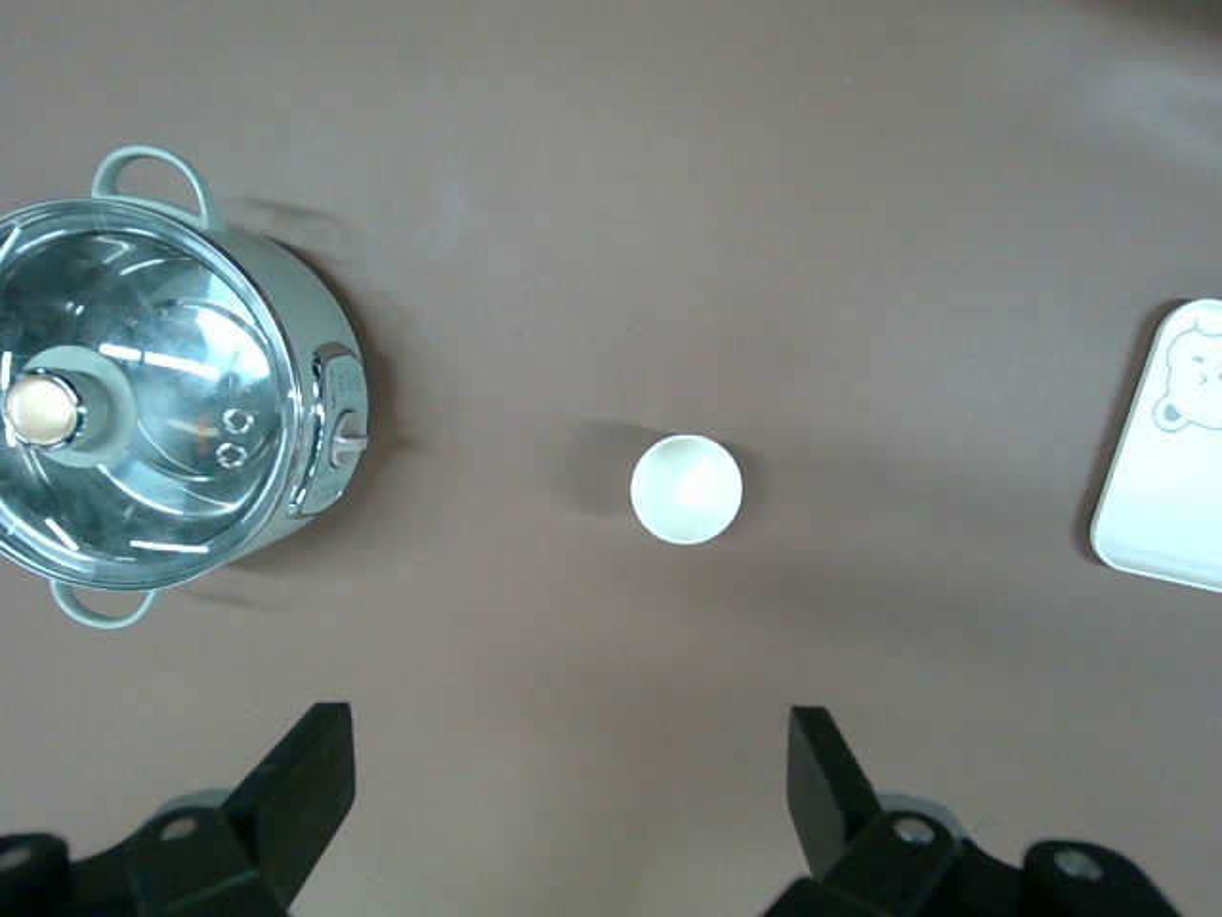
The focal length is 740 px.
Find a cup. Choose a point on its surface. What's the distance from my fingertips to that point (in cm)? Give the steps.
Where the fingertips would meet: at (570, 746), depth ≈ 16.4 cm
Cup: at (684, 482), depth ≈ 51.4 cm
Ahead = object depth - fingertip depth = 51.4 - 16.4 = 35.0 cm
Right of the fingertips ≈ 5.7 cm
Down from the fingertips ≈ -5.1 cm
Total distance = √(ahead² + right² + down²) = √(35.0² + 5.7² + (-5.1)²) = 35.8 cm
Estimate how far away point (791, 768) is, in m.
0.160
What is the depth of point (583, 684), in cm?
62.4
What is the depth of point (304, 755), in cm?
12.9
